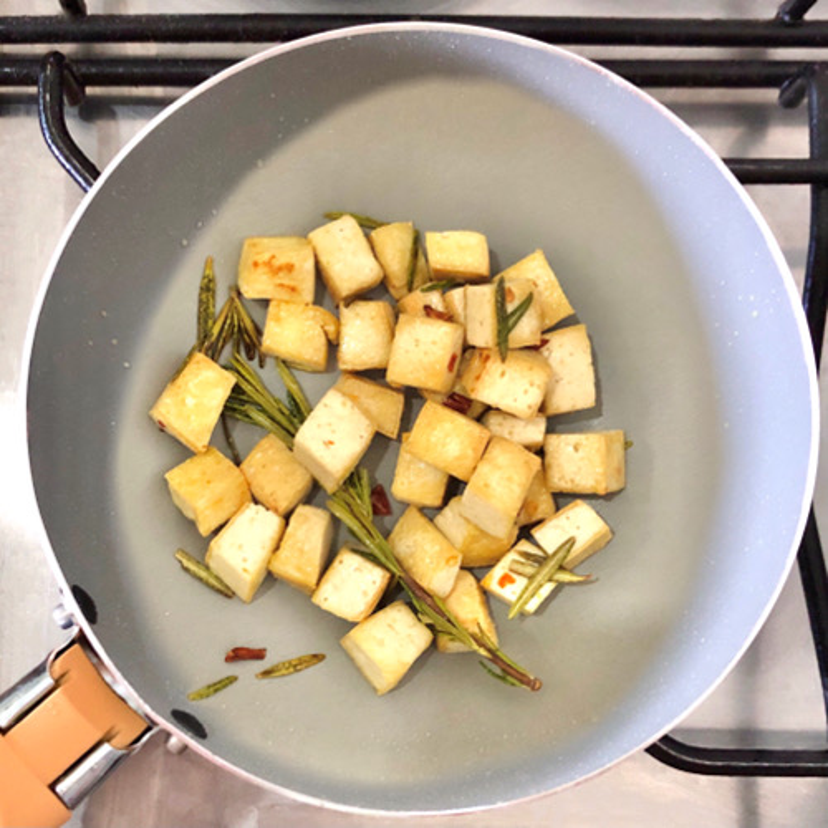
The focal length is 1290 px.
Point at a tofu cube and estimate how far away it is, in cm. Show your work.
Location: (194, 401)
Edges: (176, 438), (212, 361)
Span in the image = √((212 - 176)² + (438 - 361)²) = 85 px
True span ≈ 2.8 cm
Distance from the camera = focal length · true span / span in the image = 1290 · 2.8 / 85 = 42.5 cm
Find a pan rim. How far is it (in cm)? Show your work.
Location: (482, 35)
Edges: (91, 645), (721, 168)
Span in the image = √((721 - 91)² + (645 - 168)²) = 790 px
True span ≈ 24.6 cm
Distance from the camera = focal length · true span / span in the image = 1290 · 24.6 / 790 = 40.2 cm
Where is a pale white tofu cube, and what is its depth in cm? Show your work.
Location: (333, 439)
Edges: (320, 484), (345, 396)
Span in the image = √((345 - 320)² + (484 - 396)²) = 91 px
True span ≈ 3.0 cm
Distance from the camera = focal length · true span / span in the image = 1290 · 3.0 / 91 = 42.5 cm
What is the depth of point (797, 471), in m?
0.42
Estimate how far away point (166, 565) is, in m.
0.43
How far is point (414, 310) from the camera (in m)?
0.44
